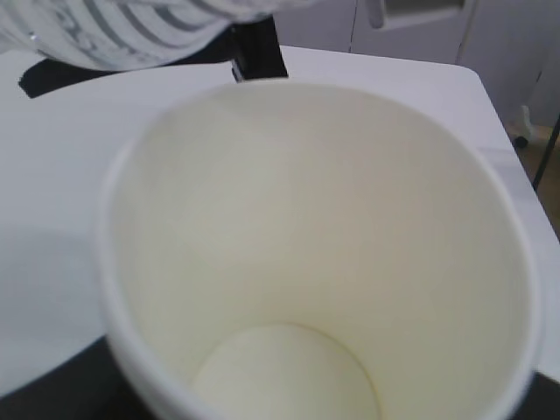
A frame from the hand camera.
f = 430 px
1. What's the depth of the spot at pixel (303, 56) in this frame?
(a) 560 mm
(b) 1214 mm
a
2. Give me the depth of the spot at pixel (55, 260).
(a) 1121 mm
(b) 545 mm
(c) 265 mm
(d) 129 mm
c
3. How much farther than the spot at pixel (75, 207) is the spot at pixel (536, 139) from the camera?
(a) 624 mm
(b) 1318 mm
b
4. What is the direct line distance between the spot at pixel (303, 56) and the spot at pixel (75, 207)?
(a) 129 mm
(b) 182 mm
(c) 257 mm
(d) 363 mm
d
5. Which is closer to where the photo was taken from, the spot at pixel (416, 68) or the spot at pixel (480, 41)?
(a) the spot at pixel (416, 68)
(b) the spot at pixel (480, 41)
a
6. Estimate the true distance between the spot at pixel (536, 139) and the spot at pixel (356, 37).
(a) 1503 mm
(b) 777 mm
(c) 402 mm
b
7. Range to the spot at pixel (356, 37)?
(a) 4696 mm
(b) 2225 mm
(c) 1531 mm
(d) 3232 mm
c
